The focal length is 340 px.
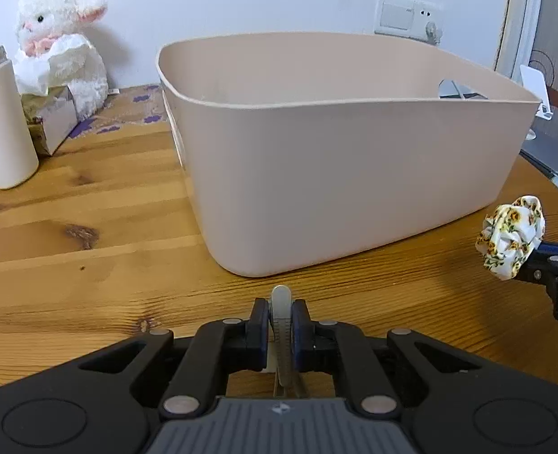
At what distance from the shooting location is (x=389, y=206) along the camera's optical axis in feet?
0.616

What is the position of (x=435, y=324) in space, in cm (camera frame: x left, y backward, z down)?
(-9.6, -18.5, 6.0)

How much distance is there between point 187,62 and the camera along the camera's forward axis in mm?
260

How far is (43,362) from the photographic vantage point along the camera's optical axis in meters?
0.151

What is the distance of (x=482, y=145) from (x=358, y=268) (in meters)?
0.115

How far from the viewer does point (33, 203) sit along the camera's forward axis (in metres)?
0.263

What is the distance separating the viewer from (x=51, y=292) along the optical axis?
0.625ft

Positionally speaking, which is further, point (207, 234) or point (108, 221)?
point (108, 221)

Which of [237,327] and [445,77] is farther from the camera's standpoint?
[445,77]

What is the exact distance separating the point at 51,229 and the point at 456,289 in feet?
1.041

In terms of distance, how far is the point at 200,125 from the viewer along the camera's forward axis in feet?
0.426

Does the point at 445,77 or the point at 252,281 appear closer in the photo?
the point at 252,281

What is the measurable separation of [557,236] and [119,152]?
0.469 m

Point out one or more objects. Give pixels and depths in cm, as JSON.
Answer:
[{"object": "white bottle", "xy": [1, 121], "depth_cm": 24.1}, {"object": "large beige plastic bin", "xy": [348, 166], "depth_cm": 15.1}, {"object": "tissue box", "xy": [51, 121], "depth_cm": 32.5}, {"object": "plush lamb", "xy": [59, 44], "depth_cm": 33.3}, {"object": "wooden table", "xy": [54, 257], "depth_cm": 21.5}]

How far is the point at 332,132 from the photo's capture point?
0.434ft

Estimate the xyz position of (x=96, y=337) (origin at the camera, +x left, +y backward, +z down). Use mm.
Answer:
(107, -169, 65)

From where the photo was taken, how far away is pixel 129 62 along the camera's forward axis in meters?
0.492

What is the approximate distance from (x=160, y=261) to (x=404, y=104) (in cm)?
17.7
